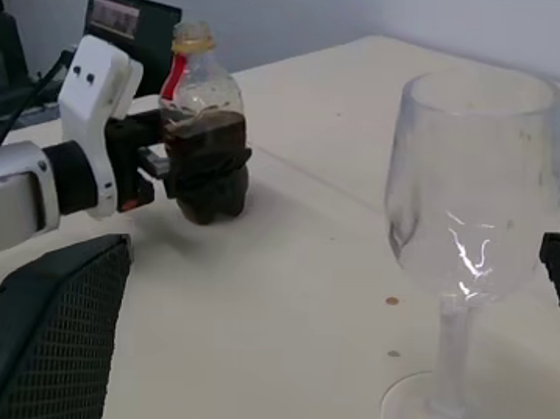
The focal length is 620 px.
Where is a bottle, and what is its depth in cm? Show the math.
Position in the image: (205, 120)
Edge pixels: (193, 24), (214, 219)
Span in the image = sqrt((214 - 193)^2 + (219 - 24)^2) = 196 px
Actual span: about 14.9 cm
Depth = focal length * actual span / span in the image = 620 * 14.9 / 196 = 47.1 cm
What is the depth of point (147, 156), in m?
0.416
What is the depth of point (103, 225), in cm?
49.9
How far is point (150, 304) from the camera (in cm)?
40.6
